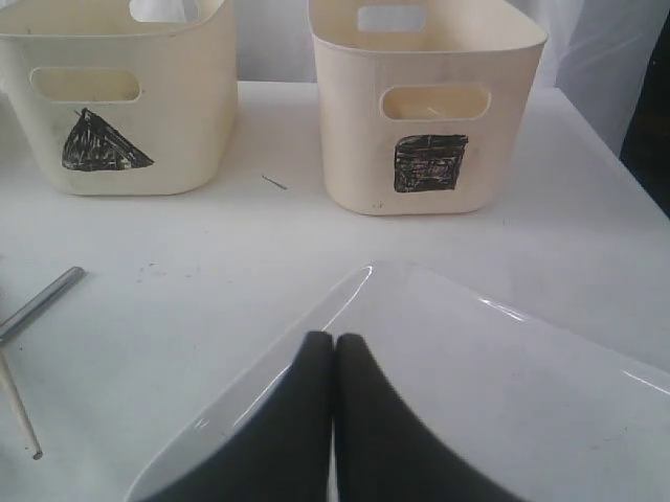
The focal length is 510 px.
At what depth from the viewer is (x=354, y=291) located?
1.238 ft

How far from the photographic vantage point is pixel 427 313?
361 millimetres

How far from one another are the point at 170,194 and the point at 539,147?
1.277 feet

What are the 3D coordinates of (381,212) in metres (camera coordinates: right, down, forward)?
(0.042, -0.016, 0.453)

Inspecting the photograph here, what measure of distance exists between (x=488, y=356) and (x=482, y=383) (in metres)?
0.023

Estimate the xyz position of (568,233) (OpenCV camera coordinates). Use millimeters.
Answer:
(198, 3, 438)

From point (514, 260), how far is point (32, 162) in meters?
0.476

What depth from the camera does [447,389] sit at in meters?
0.311

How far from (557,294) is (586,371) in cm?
7.0

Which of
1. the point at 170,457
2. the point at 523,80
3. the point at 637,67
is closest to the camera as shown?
the point at 170,457

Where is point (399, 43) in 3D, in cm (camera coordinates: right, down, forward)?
(7.3, -21.0, 58.0)

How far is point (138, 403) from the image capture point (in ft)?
0.995

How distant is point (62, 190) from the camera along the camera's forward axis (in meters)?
0.477

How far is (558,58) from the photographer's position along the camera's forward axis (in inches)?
27.72

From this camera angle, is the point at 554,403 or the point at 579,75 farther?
the point at 579,75

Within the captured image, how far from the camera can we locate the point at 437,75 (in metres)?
0.356

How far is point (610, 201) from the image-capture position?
47.8 cm

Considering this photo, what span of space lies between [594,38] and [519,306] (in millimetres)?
478

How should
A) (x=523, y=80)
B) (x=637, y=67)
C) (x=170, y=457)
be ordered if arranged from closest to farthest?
(x=170, y=457), (x=523, y=80), (x=637, y=67)

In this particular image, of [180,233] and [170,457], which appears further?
[180,233]

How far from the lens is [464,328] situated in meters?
0.350

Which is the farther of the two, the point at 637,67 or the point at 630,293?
the point at 637,67

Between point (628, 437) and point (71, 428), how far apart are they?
30.8 centimetres
